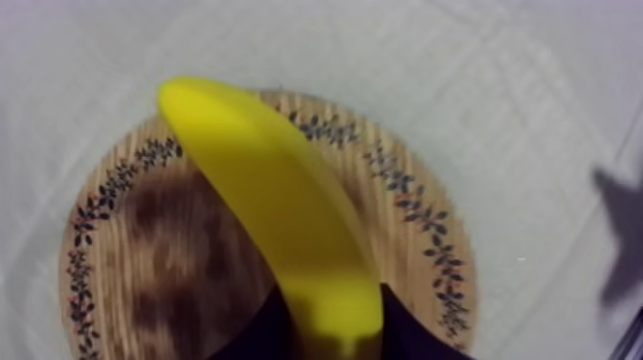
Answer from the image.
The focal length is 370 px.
Q: What's the camera's distance to point (617, 270), in cm? Just the number.
A: 27
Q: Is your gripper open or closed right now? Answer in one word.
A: Closed
Q: Not the pixel distance, the real one: how far is point (122, 326) from point (617, 270), in cm? Just the number.
A: 44
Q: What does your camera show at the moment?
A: A yellow banana is close to the camera at the dark gripper fingers, above a round wooden board with a leafy border on a pale surface.
Q: Next, the distance between the round wooden board located at (144, 279) and point (87, 138). Answer in cm. Just the number.
A: 12
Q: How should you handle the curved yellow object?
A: Hold it gently but securely around its middle so that it doesn't get squashed or slip.
Q: Need depth of the round wooden board located at (144, 279) from the camera. Answer in cm. Just the number.
A: 24
